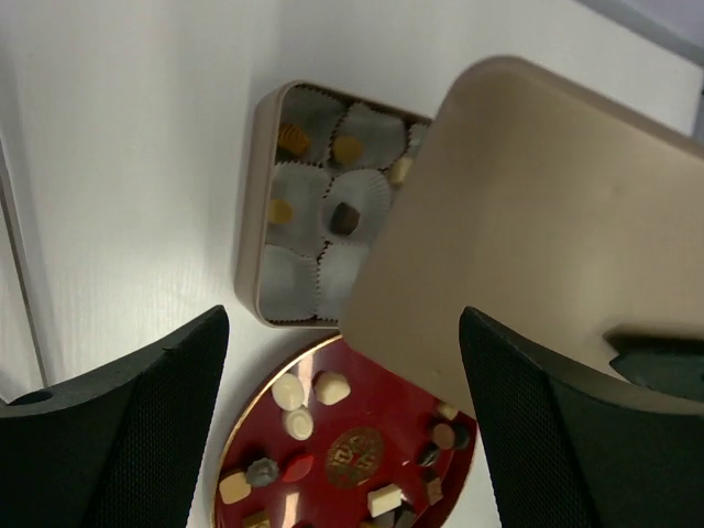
**Question:** Is a red plate visible?
**Answer:** yes

**Question:** How far from the camera would you say the spot at pixel <183, 111> is? Use centimeters. Number only.
**Answer:** 32.5

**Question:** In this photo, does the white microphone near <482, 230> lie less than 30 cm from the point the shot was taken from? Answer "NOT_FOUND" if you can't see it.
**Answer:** NOT_FOUND

